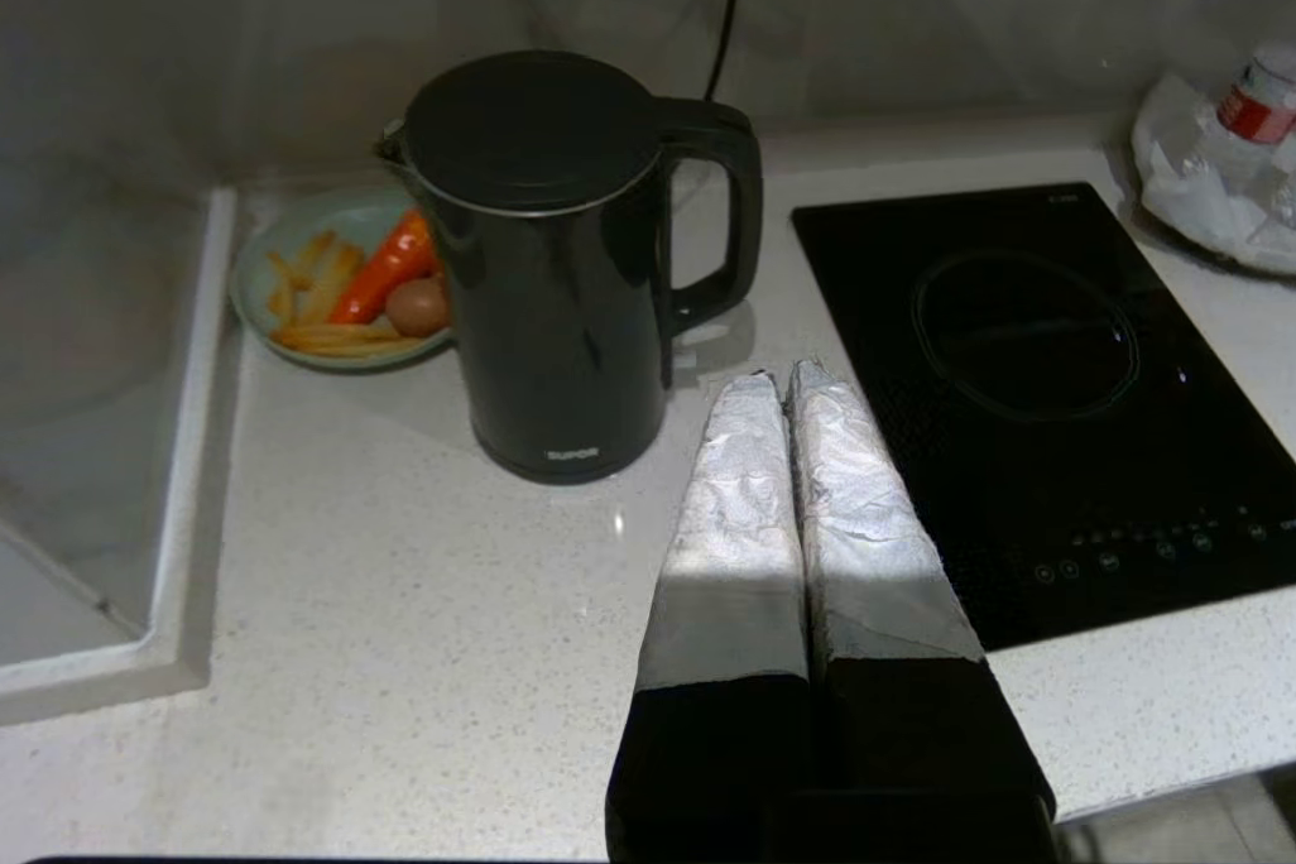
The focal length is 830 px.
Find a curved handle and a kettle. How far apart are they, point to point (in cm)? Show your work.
Curved handle: pixel (704, 125), depth ~ 43.2 cm
Kettle: pixel (536, 148), depth ~ 41.0 cm
Gap across the image ~ 8.6 cm
Depth gap = 43.2 - 41.0 = 2.2 cm
Distance = sqrt(gap across the image**2 + depth gap**2) = sqrt(8.6**2 + 2.2**2) = 8.9 cm
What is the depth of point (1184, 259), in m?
0.753
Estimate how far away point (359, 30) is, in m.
0.606
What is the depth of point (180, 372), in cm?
55.0
